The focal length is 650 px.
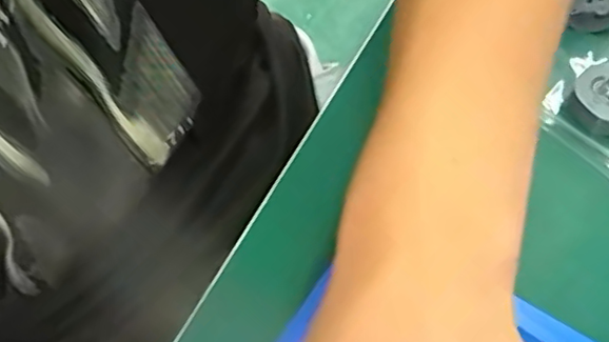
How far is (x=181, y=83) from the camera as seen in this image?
0.288 m

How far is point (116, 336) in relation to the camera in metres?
0.372

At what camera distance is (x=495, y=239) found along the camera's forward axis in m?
0.175

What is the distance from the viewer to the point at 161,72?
278mm

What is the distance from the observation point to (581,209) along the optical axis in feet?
0.844

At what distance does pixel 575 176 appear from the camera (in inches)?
10.05

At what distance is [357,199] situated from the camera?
0.609 ft

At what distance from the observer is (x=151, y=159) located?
29.9 cm

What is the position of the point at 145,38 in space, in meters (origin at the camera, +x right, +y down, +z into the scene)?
(-0.060, -0.052, 0.267)

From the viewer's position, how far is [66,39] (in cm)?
25.7
